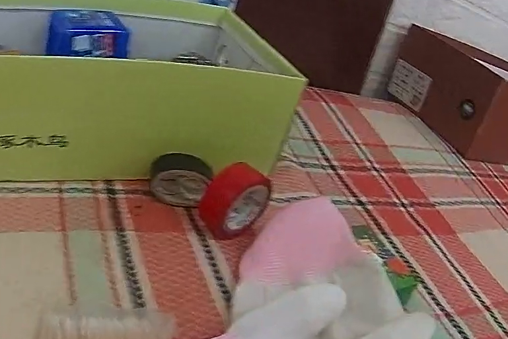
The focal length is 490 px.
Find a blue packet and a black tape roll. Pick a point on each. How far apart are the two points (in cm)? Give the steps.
Blue packet: at (87, 34), depth ≈ 33.7 cm
Black tape roll: at (181, 180), depth ≈ 31.0 cm
Difference in the image plane ≈ 13.7 cm
Depth difference = 33.7 - 31.0 = 2.7 cm
Distance = √(difference in the image plane² + depth difference²) = √(13.7² + 2.7²) = 14.0 cm
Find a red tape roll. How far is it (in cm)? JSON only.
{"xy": [236, 199], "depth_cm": 28.7}
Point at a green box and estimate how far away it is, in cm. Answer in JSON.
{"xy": [82, 119], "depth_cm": 28.3}
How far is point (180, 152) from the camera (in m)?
0.326
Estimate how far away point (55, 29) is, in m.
0.339
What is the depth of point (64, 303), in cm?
23.6
